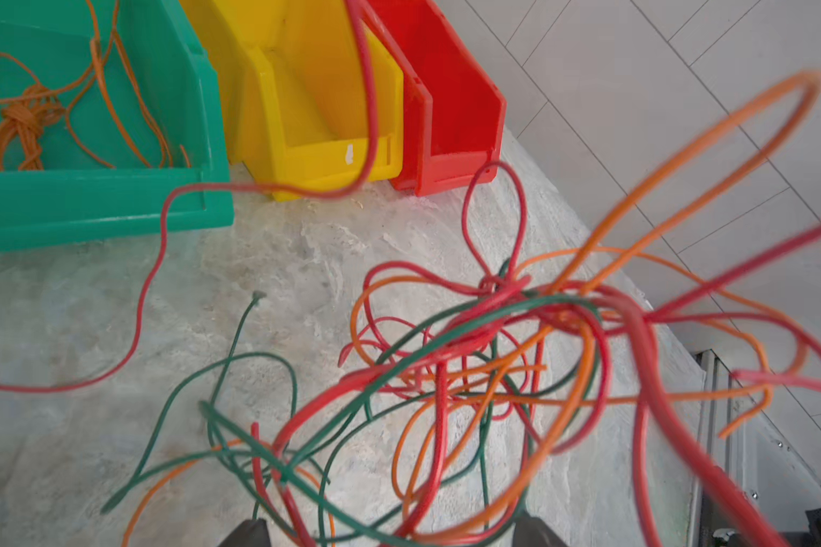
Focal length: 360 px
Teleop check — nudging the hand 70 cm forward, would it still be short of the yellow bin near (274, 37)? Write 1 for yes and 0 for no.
0
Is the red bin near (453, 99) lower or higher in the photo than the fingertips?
higher
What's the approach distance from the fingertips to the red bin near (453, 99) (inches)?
14.0
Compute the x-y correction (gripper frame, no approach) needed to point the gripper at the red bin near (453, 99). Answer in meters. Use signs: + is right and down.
[0.060, -0.116]
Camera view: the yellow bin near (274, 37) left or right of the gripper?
left
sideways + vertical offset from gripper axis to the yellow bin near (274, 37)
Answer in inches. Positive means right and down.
[-4.1, -6.2]
